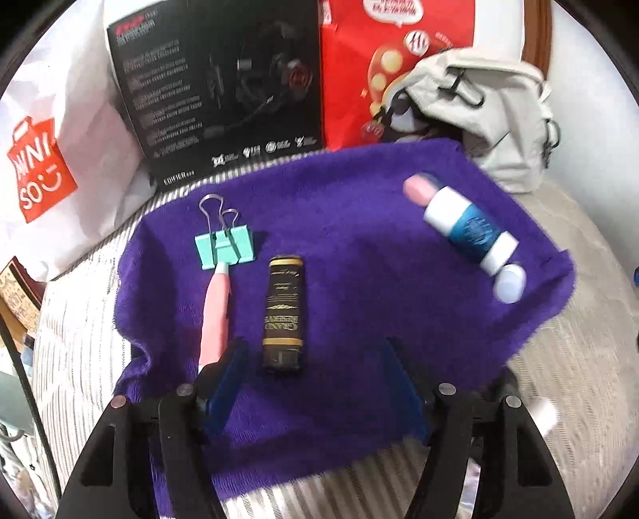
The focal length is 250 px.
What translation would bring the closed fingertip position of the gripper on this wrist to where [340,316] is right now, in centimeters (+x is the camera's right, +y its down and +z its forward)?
(1.6, -1.0, 2.1)

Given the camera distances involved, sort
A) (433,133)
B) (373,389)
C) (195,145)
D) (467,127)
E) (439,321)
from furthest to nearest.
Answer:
(433,133)
(195,145)
(467,127)
(439,321)
(373,389)

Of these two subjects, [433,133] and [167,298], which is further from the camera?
[433,133]

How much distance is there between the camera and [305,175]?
202 millimetres

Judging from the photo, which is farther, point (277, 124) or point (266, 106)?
point (277, 124)

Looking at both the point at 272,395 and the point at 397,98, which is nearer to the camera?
the point at 272,395

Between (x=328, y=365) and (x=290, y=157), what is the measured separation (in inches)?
9.50

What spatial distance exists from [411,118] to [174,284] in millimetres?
322

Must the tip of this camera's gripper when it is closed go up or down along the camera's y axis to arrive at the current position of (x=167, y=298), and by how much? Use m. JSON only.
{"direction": "up", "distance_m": 0.019}

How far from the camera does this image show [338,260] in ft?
0.576

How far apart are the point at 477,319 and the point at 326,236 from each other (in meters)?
0.130

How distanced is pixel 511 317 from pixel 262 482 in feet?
0.653

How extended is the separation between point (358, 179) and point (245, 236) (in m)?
0.121

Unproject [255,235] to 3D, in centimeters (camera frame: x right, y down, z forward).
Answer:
(-4.8, -3.3, 19.2)

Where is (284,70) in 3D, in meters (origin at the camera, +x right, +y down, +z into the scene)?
(-0.032, -0.211, 0.184)

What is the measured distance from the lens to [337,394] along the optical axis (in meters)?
0.125

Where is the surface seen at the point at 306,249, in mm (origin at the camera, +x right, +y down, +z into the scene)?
(-7, -20, 182)

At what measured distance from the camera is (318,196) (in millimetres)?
212

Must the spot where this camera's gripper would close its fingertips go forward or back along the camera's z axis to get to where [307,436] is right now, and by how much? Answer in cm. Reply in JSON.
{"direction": "back", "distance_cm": 1.9}

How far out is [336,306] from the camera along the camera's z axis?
155 mm

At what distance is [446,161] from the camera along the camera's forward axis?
8.78 inches

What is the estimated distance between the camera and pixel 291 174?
0.650 feet

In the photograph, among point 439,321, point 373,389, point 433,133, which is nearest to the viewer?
point 373,389

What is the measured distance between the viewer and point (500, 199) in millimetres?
183

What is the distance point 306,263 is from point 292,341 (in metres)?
0.062

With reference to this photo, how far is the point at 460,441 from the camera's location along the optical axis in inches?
1.85

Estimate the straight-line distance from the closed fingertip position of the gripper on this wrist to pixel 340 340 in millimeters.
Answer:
20
